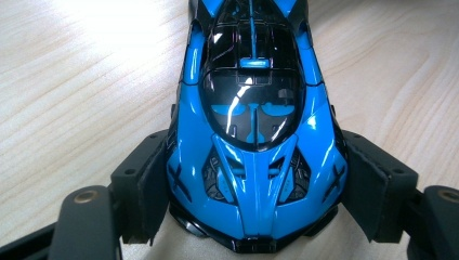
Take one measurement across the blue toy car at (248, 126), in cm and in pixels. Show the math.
Actual size ≈ 5.9 cm
Opposite edges: (171, 126), (338, 126)
Size in the image = 338 - 171 = 167 px
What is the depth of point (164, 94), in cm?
13.0
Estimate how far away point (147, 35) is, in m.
0.155
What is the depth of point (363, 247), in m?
0.092
